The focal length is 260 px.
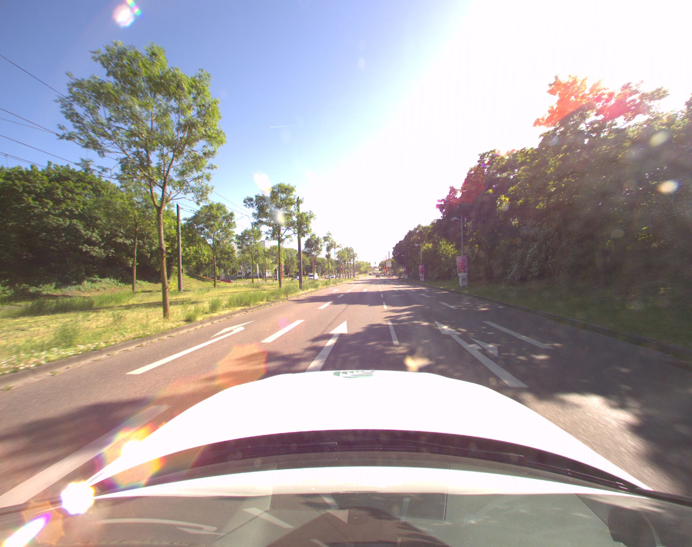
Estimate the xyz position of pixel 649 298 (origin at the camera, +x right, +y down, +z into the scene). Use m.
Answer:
(9.67, 0.85, 8.39)

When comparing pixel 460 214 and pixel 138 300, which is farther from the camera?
pixel 460 214

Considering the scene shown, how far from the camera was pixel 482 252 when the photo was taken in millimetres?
30653

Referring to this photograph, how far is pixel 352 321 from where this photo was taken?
27.2ft

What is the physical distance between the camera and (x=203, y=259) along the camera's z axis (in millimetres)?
42829

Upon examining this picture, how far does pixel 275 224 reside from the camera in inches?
703

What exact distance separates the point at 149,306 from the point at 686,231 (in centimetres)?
2333

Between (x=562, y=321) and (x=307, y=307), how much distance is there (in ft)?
30.8

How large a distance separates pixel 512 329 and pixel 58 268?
40899mm

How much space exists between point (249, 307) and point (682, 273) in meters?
16.8

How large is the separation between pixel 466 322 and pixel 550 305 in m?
4.58

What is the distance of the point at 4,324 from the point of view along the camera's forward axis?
7.95 m

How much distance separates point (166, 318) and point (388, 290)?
17.6 meters

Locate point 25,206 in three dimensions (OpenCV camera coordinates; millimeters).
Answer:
(-26825, -5297, 21369)

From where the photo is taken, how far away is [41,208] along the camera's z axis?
844 inches

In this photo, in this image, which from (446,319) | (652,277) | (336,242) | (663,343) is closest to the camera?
(663,343)

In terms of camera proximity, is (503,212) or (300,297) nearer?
(503,212)

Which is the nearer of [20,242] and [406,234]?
[20,242]

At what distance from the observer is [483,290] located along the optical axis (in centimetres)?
1774

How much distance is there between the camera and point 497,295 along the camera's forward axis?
15090 mm

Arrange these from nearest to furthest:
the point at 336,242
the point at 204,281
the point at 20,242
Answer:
the point at 20,242 → the point at 336,242 → the point at 204,281

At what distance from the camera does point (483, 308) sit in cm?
1104

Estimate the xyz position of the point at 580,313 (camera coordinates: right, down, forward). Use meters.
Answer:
(7.22, 1.28, 8.16)
